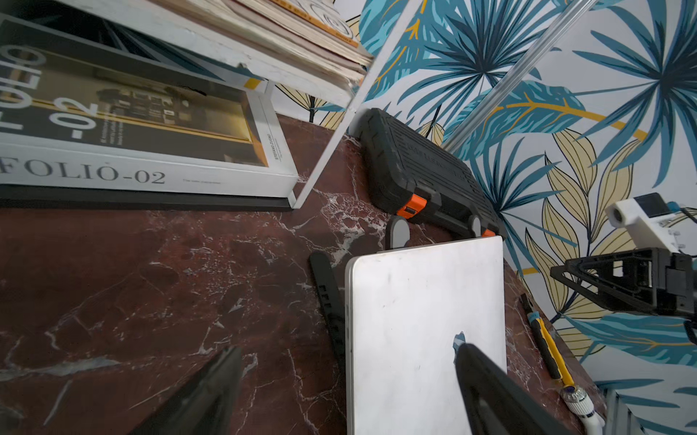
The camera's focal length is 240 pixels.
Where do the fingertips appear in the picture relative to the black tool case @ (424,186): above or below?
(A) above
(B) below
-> (B)
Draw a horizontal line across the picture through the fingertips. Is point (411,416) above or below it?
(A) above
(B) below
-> (B)
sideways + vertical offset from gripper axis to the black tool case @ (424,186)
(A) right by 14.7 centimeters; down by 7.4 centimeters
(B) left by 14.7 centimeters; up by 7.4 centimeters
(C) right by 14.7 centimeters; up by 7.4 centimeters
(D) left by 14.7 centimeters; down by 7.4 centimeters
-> (A)
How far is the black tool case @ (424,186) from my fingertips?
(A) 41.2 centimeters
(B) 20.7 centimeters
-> (A)
